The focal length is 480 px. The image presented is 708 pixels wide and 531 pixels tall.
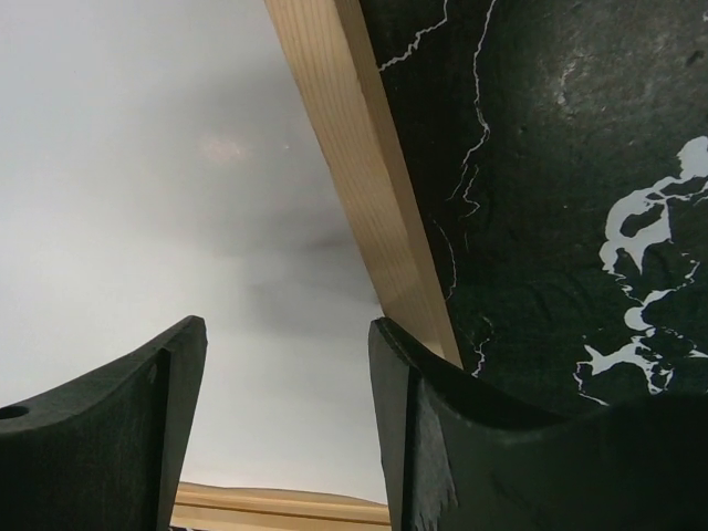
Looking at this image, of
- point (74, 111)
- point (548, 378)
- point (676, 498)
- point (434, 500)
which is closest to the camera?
point (676, 498)

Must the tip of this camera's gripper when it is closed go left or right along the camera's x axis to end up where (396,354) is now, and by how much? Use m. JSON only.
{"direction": "right", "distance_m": 0.031}

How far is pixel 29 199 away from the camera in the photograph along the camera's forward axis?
0.175 metres

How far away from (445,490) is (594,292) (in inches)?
4.07

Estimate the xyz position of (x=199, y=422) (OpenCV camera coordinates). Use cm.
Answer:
(-8.3, 8.4, 25.0)

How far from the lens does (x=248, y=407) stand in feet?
0.762

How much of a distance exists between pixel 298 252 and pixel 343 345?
46 mm

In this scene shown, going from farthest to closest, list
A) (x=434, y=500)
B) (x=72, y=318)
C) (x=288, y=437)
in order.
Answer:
1. (x=288, y=437)
2. (x=72, y=318)
3. (x=434, y=500)

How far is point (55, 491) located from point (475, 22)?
121 millimetres

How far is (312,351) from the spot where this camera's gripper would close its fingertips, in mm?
51

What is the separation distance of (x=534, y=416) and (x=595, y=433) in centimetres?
3.4

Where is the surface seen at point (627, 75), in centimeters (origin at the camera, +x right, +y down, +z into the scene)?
(6.2, -4.3, 11.5)

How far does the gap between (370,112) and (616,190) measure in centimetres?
6.9

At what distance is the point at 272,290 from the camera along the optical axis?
0.179 metres

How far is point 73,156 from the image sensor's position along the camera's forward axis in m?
0.159

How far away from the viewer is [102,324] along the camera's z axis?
21.6 centimetres

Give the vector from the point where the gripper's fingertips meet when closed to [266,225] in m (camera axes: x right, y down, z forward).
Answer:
(-0.008, -0.033, 0.013)

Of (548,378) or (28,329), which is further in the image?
(28,329)

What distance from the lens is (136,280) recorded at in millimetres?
191

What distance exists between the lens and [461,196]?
141 millimetres

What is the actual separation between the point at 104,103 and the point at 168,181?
3.1cm

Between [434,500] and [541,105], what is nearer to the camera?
[434,500]

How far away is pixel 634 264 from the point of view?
0.144 metres

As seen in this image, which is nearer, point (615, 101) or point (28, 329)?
point (615, 101)

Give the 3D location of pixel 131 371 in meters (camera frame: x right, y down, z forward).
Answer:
(-0.045, 0.021, 0.092)

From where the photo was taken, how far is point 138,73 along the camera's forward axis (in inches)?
5.34

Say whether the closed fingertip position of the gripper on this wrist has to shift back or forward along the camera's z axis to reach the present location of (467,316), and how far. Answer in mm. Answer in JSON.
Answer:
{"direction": "forward", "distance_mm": 21}
